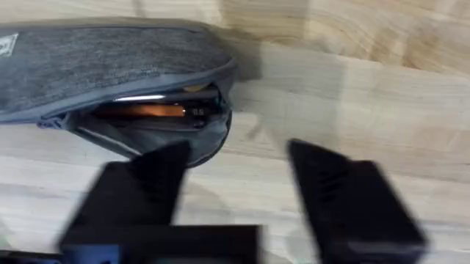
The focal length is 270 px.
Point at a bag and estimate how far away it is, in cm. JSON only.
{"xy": [74, 68], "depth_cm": 17.8}
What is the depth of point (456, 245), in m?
0.438
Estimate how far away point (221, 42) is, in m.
0.248
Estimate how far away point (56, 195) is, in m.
0.352
